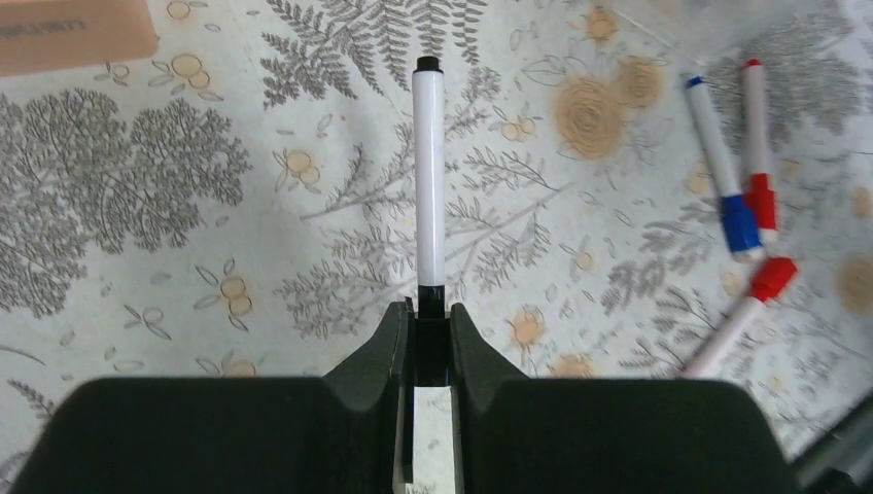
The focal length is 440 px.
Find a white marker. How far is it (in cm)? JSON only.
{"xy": [428, 95], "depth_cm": 13.7}
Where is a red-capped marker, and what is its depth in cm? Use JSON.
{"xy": [774, 277], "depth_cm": 25.6}
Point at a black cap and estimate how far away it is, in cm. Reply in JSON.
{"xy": [428, 62], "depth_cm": 13.7}
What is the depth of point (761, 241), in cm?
25.6
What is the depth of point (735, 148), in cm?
26.7
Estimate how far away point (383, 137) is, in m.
0.207
